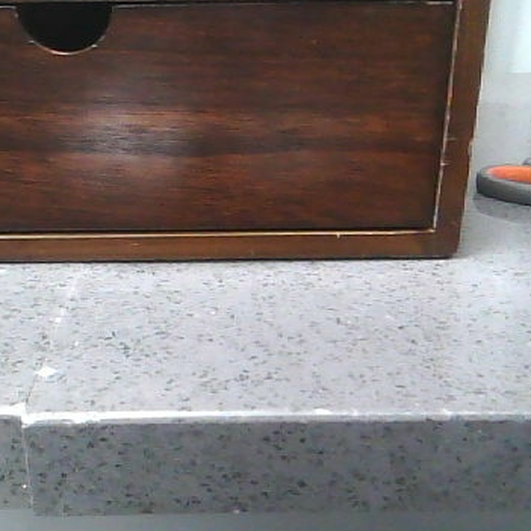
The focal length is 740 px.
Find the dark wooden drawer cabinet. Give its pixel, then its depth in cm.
(313, 91), 31.8 cm
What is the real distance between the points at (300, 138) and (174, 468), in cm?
15.6
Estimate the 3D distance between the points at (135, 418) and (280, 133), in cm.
14.8
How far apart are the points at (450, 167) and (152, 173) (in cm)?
13.2
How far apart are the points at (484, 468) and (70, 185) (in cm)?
20.6
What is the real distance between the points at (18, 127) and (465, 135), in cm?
19.4
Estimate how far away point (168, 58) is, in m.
0.31
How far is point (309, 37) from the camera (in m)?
0.31
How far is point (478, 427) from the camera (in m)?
0.24
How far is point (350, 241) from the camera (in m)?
0.34
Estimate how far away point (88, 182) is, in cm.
33.4
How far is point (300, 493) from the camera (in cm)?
24.8
